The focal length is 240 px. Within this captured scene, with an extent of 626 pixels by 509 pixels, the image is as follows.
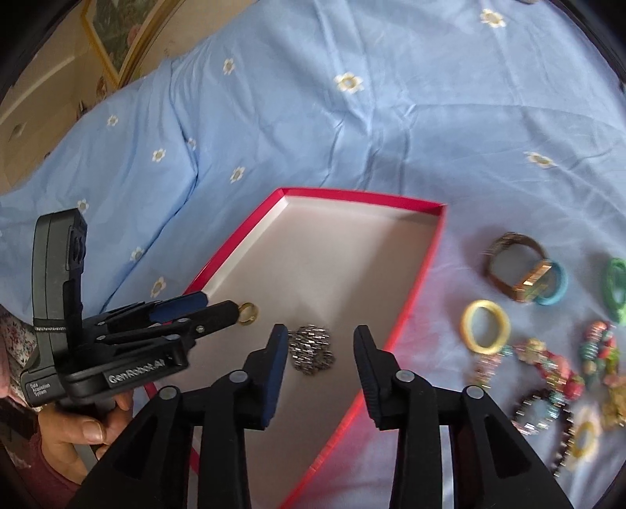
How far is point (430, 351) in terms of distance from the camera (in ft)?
0.462

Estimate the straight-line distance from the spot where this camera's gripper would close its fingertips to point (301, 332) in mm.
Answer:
56

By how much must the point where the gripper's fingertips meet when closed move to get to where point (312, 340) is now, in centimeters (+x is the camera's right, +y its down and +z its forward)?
(-0.5, 1.6, 4.3)

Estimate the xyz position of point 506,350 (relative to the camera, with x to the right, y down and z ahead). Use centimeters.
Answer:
(12.4, 5.4, 11.5)

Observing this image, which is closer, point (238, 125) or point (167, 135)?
point (238, 125)

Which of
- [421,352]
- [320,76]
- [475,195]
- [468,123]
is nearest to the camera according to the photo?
[421,352]

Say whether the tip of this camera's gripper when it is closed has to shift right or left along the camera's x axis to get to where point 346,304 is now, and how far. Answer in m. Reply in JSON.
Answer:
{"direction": "right", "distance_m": 0.022}

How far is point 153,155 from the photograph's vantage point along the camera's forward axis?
57.2 cm

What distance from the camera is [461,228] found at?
0.196 m

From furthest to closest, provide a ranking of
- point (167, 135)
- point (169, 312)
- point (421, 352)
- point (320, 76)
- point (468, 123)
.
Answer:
point (167, 135), point (320, 76), point (468, 123), point (169, 312), point (421, 352)

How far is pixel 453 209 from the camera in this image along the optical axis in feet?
0.690

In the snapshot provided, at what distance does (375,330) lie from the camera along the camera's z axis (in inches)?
6.57

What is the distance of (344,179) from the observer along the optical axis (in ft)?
1.137

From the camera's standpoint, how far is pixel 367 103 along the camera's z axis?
0.329 metres

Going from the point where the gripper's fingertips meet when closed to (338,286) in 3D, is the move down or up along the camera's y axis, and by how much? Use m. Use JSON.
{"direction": "up", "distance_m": 0.021}

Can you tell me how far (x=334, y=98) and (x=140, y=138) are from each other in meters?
0.659

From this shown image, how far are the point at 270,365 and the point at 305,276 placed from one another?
0.145 m

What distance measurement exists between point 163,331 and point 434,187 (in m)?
0.278

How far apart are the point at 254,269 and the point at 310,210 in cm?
9.7

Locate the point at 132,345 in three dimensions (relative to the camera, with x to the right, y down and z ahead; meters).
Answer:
(-0.099, 0.041, 0.096)

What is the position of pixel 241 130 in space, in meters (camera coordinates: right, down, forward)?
(-0.182, -0.332, 0.490)

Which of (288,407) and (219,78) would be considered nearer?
(288,407)

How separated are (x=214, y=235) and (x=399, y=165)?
1.028ft

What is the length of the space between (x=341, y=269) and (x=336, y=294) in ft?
0.087

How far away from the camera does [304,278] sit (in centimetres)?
22.6

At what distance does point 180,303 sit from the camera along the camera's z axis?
0.177 m

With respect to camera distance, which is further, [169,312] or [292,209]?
[292,209]
